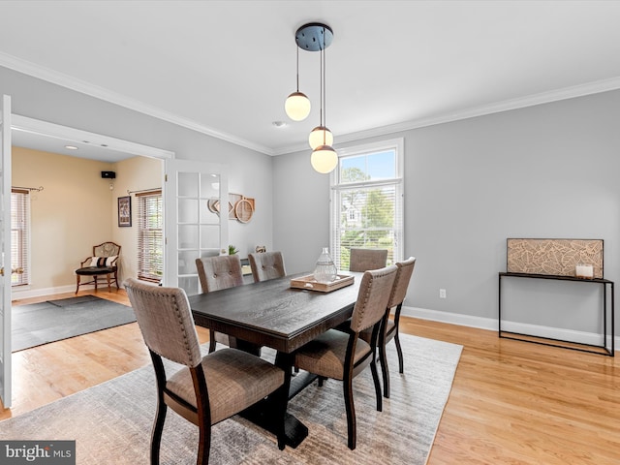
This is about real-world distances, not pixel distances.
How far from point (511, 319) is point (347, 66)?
327cm

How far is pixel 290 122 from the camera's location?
159 inches

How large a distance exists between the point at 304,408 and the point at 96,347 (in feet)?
8.04

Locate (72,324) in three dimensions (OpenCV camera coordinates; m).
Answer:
(-3.07, 1.18, 3.90)

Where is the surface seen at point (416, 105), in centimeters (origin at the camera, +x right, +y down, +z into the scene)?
(122, -147, 347)

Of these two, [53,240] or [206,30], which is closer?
[206,30]

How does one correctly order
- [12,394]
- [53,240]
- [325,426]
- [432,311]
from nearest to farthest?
[325,426] < [12,394] < [432,311] < [53,240]

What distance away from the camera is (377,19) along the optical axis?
81.2 inches

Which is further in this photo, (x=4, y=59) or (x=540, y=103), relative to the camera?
(x=540, y=103)

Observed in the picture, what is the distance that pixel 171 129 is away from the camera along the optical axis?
12.4 ft

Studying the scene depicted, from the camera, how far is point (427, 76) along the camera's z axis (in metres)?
2.81

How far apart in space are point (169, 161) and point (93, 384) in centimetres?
247

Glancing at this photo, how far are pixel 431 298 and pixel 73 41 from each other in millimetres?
4422

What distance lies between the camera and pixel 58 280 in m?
5.86

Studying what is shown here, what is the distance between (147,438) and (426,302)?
3359 mm

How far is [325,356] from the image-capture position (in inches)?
71.0

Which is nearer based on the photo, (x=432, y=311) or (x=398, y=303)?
(x=398, y=303)

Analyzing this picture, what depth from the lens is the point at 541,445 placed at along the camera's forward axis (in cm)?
170

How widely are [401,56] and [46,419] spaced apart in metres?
3.65

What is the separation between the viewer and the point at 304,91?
10.2ft

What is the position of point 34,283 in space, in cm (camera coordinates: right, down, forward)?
(-509, 94, 557)

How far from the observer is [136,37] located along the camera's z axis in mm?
2227

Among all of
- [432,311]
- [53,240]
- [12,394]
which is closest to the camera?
[12,394]
